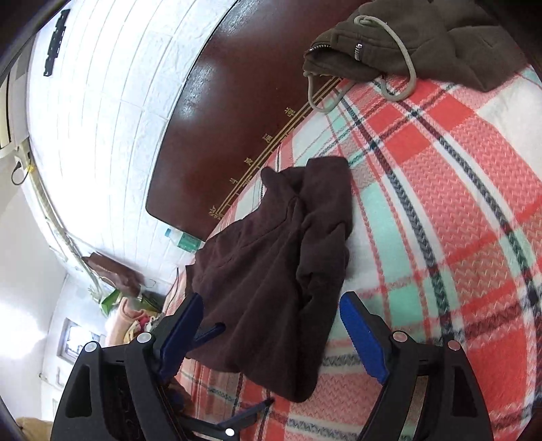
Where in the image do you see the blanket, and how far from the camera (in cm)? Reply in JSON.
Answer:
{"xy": [440, 204], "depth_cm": 8.7}

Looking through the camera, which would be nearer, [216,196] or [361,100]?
[361,100]

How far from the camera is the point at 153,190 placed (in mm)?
564

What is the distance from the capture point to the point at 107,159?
47.4 cm

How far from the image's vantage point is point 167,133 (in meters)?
0.410

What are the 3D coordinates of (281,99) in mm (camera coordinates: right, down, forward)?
(20, -256, 332)

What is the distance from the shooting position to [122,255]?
96.5cm

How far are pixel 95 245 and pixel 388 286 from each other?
1386 millimetres

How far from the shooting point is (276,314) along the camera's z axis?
6.04 inches

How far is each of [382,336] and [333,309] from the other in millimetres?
63

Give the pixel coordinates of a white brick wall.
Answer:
(102, 119)

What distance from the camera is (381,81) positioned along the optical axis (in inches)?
6.34

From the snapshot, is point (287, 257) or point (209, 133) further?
point (209, 133)

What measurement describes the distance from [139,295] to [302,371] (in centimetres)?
152.7

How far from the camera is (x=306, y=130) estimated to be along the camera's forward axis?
294 mm

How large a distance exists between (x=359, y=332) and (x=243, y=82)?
0.424 m

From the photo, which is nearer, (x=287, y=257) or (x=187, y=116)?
(x=287, y=257)

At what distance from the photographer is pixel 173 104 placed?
0.363 metres

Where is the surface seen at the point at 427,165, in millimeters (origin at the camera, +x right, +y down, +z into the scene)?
(101, -46, 101)
